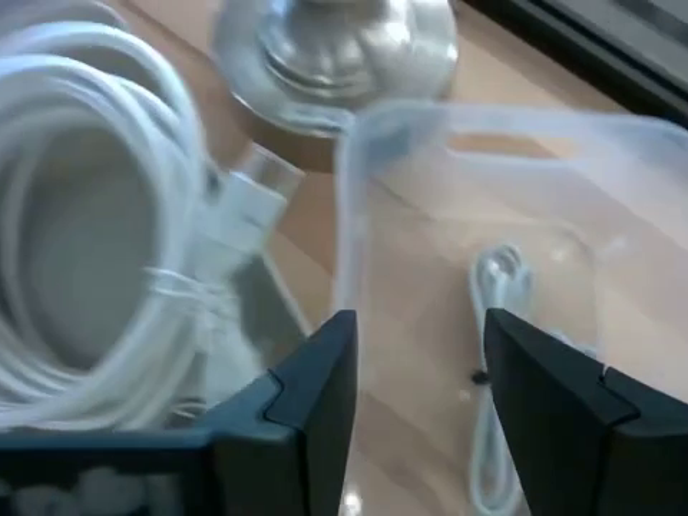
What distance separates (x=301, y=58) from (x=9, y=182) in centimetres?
14.5

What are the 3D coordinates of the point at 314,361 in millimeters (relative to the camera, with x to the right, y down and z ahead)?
(-5, 17, 79)

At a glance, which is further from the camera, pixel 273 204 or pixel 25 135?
pixel 25 135

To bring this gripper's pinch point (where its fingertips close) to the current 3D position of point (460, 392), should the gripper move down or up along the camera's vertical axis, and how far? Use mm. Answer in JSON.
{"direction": "down", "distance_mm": 45}

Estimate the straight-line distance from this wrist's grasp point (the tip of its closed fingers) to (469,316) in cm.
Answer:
12.5

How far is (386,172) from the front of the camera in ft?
0.822

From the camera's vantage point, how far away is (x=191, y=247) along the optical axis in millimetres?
144

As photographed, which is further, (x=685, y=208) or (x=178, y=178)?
(x=685, y=208)

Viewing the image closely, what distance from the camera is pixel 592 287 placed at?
22.5cm

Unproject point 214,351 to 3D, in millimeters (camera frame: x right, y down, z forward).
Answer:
(-40, 30, 152)

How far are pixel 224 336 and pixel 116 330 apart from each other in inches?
4.26

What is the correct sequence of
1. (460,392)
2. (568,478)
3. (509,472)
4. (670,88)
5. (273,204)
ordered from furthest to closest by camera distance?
1. (670,88)
2. (460,392)
3. (509,472)
4. (273,204)
5. (568,478)

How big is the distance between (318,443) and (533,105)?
25.0cm

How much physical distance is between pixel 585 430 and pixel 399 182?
19.8 centimetres

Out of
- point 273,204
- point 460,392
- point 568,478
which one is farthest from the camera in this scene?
point 460,392

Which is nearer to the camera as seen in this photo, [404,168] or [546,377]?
[546,377]

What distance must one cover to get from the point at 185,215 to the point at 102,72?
0.195ft

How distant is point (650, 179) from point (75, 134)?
0.307 meters

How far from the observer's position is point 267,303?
15.5cm

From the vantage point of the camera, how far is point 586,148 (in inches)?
9.77

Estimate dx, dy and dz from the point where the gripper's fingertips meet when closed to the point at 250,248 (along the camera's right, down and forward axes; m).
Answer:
(-0.050, -0.021, 0.039)

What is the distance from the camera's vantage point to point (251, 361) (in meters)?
0.153

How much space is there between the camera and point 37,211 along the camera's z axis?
25.5 centimetres

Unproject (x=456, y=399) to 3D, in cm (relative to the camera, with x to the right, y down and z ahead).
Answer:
(5.3, 6.6, 21.4)

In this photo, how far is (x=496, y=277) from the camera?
0.208m

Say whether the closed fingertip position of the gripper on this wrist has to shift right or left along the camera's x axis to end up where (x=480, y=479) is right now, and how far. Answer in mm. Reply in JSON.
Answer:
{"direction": "right", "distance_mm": 36}

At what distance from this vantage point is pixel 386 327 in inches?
8.92
